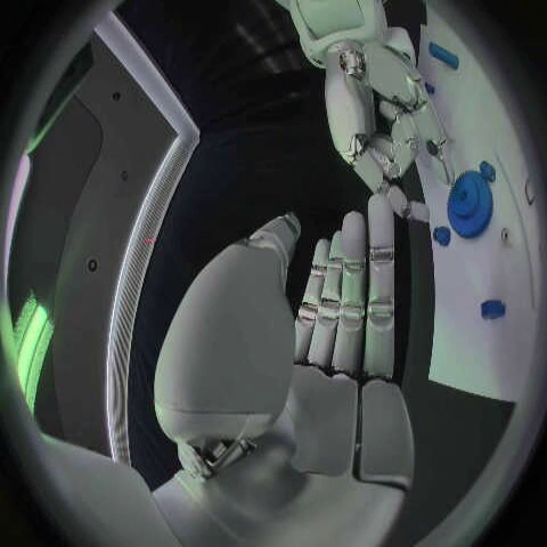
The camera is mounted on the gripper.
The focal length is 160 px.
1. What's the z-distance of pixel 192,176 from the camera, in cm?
Estimated at 108.8 centimeters.
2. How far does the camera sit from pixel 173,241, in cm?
Approximately 94.4 centimeters.
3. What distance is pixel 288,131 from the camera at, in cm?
85.2 centimeters.
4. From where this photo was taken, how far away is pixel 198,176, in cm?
Looks like 104.8 centimeters.
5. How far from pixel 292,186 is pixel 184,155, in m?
The distance is about 1.173 meters.
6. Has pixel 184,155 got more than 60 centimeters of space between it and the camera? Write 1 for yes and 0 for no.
1
